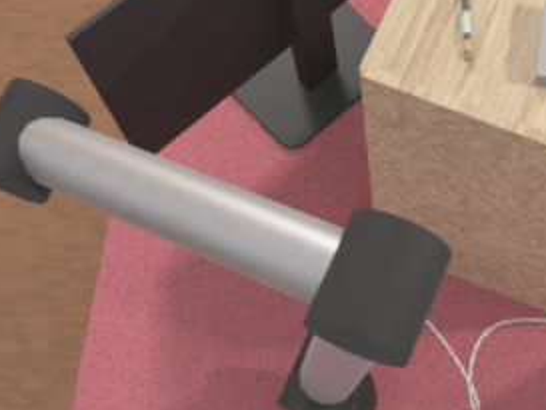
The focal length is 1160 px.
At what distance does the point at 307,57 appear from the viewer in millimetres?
1577

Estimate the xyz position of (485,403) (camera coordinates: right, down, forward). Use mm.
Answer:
(274, 259, 1506)

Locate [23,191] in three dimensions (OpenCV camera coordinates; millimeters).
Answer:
(-238, -15, 1178)

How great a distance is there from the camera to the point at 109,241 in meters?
1.64

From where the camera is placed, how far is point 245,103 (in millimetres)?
1678

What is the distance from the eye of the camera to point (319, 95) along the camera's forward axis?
166.9cm

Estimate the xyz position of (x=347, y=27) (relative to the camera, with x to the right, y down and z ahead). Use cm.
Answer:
(10.7, -26.1, 170.1)

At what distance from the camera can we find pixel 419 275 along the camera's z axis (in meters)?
0.86

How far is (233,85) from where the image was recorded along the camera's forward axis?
1.55 m

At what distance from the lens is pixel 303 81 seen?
1.66 metres

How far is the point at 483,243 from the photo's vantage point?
1389 mm

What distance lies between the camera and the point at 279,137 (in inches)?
65.12
